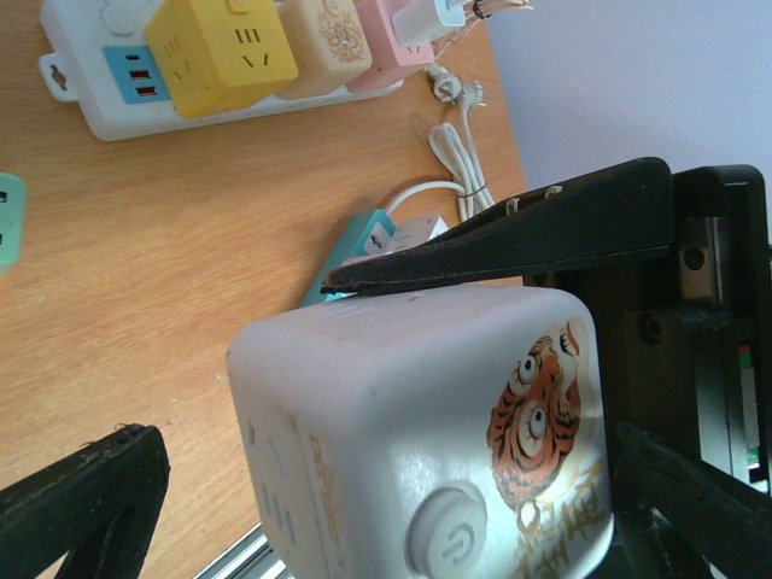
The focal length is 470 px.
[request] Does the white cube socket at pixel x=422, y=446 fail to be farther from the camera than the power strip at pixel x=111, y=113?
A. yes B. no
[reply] A. yes
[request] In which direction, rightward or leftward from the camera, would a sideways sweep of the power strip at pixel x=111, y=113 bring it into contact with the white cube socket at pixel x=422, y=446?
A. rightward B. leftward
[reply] A. rightward
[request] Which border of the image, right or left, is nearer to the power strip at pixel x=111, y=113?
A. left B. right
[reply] A. left
